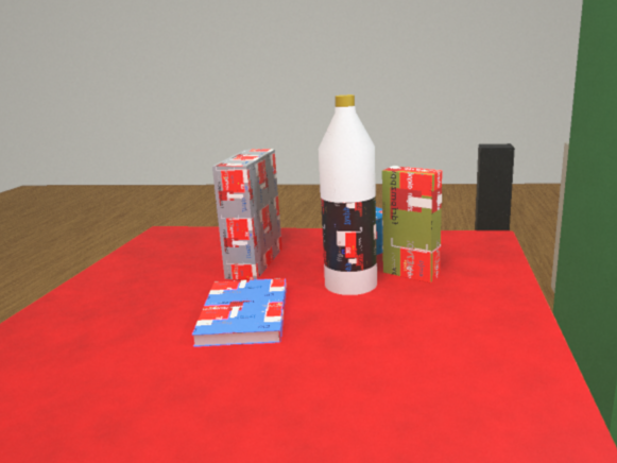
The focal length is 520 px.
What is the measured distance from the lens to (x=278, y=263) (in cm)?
99.3

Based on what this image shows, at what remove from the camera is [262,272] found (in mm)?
952

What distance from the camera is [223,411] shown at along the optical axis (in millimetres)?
585

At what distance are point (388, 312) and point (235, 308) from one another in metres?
0.228

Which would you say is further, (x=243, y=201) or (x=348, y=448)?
(x=243, y=201)

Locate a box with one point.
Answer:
(411,222)

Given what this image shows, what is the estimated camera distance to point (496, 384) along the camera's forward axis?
1.972 feet

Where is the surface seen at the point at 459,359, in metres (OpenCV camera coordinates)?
(0.188, 0.160, 0.654)

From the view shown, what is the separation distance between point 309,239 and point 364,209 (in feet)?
1.059

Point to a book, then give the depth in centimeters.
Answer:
(242, 313), 76.5 centimeters

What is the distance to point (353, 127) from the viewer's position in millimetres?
781

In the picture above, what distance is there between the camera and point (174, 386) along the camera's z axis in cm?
63.6

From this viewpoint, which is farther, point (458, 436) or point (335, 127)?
point (335, 127)

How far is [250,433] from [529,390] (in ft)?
1.028

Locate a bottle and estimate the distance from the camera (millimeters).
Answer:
(348,202), 798 millimeters

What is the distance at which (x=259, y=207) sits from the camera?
0.927 metres

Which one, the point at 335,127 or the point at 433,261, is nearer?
the point at 335,127

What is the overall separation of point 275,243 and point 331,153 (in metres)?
0.296

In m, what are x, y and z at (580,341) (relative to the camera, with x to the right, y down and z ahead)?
(0.878, 0.355, 1.687)

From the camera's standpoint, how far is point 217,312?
773mm
